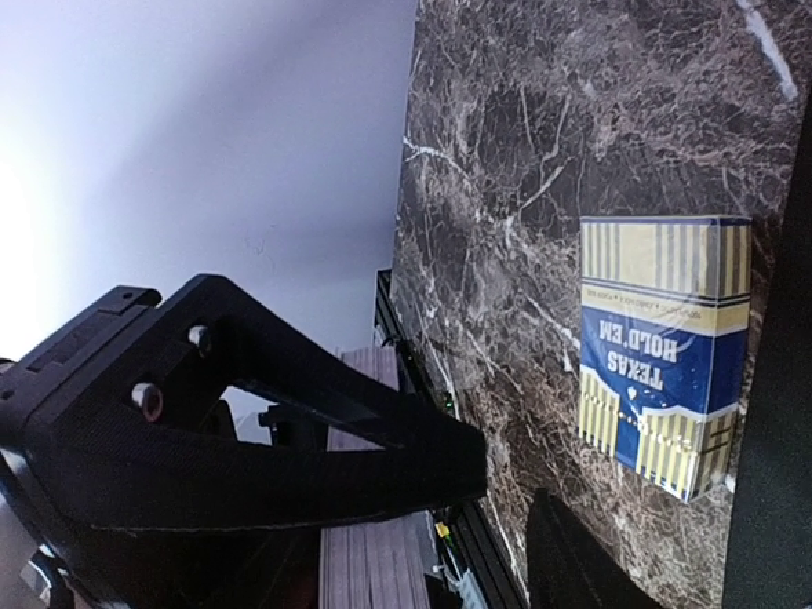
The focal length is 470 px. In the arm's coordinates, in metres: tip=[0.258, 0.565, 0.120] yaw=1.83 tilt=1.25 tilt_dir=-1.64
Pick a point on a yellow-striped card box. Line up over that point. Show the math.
Yellow-striped card box: pixel (666, 279)
Where the gripper would land: (430, 518)
Error right in the picture ≈ -0.020 m (measured in the arm's xy plane; from this camera angle, the point appears right of the landing spot)
Error up in the picture ≈ 0.046 m
Picture right, in the arm's axes = (cos(yaw), sin(yaw)) = (cos(1.83), sin(1.83)) = (-0.256, 0.967)
Picture up, in the arm's axes = (-sin(yaw), cos(yaw)) = (-0.967, -0.256)
Move = error right × picture right + error up × picture up = -0.020 × (-0.256, 0.967) + 0.046 × (-0.967, -0.256) = (-0.039, -0.031) m
Goal = tip + move = (0.258, 0.565) + (-0.039, -0.031) = (0.219, 0.534) m
Length of the move = √((-0.039)² + (-0.031)²) = 0.050 m
Lined up to begin with (within 0.02 m)? 0.050 ≥ 0.02, so no
